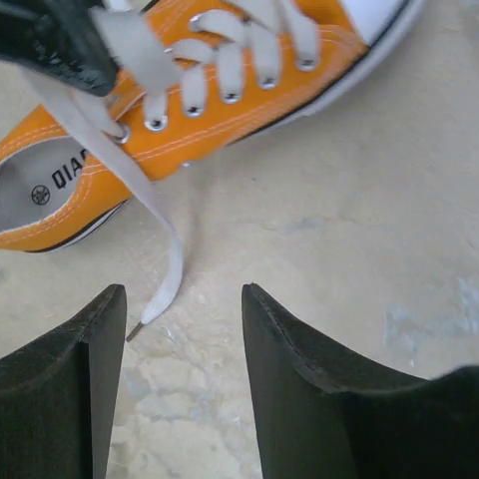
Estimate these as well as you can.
With respect to the gripper, is the shoe located on the left or on the right?
=> right
if the hand moves 68 millimetres straight ahead, does it still fall short of the shoe
Yes or no?
=> yes
